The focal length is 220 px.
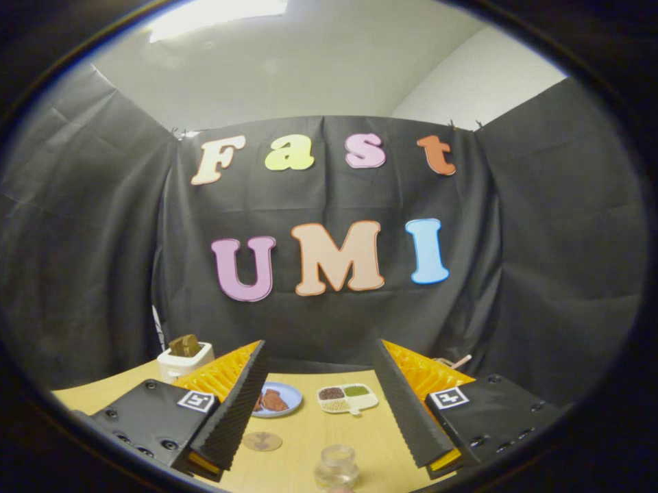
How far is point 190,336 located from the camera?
53.8 centimetres

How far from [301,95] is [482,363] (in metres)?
3.021

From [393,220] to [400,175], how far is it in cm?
25.6

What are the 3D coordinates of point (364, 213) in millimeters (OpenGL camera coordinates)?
(148, 154, -907)

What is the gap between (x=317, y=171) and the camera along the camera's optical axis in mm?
952

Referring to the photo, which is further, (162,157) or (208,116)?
(208,116)

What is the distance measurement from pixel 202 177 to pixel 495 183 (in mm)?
1520

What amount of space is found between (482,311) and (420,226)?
1.749ft

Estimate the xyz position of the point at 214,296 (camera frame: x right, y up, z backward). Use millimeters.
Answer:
(-504, -246, -873)

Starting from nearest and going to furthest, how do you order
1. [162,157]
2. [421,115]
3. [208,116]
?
[162,157] < [421,115] < [208,116]

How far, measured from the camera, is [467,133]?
0.972 meters

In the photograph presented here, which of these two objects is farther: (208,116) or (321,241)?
(208,116)

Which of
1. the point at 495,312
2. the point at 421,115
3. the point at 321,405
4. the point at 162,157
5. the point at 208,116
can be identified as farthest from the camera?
the point at 208,116

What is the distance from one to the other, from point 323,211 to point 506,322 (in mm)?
1013

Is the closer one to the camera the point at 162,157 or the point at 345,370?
the point at 345,370

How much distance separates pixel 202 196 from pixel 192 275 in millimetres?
441

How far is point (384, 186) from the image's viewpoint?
92.9 cm

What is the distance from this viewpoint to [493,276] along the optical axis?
2.720 feet

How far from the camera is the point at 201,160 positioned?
3.314 feet

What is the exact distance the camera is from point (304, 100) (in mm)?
2021

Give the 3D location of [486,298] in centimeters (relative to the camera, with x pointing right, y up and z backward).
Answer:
(71.7, -25.9, -80.7)

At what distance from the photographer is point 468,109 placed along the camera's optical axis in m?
1.050

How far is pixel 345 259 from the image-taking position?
34.22 inches
